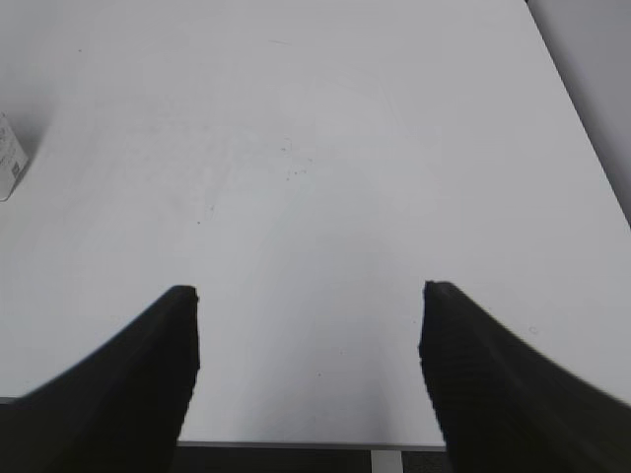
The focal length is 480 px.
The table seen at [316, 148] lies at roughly 49.3 cm from the camera.
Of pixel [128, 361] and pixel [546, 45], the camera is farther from pixel [546, 45].
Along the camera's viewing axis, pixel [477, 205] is 45.8 cm out.
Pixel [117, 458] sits 7.4 cm from the camera.
